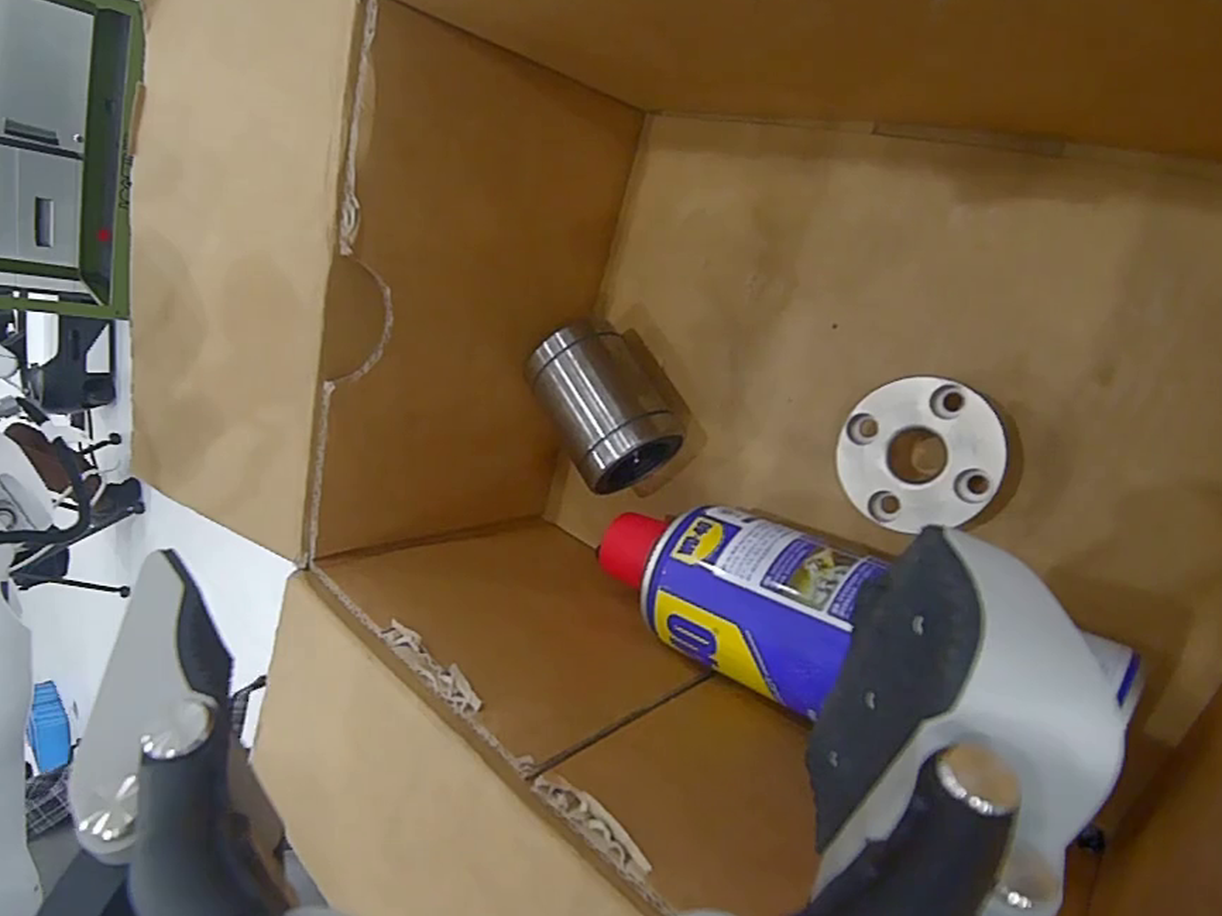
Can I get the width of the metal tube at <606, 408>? 1.9 in
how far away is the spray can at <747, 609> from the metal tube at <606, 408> 4.6 in
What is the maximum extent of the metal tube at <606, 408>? 3.3 in
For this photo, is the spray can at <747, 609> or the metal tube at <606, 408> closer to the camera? The spray can
